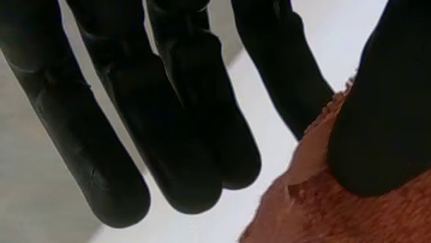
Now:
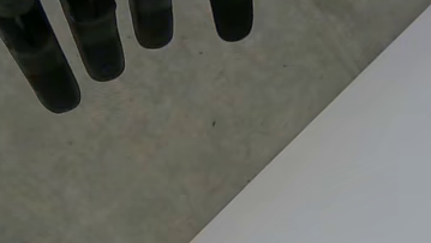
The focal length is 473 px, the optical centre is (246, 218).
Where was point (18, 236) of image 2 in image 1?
out of view
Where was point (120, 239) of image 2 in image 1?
[28, 230]
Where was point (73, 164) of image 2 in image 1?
out of view
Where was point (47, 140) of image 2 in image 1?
out of view
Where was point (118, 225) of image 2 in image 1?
[23, 214]
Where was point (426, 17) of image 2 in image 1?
out of view
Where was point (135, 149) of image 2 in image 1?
[30, 128]
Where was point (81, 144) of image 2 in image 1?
out of view
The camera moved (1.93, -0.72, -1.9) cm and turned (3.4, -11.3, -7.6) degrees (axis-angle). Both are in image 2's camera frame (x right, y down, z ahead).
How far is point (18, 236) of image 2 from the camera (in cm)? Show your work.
Same point in image 1: out of view, so can't triangulate
Depth ≈ 65.8 cm
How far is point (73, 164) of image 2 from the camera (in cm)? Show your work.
Same point in image 1: out of view, so can't triangulate
Depth ≈ 64.8 cm
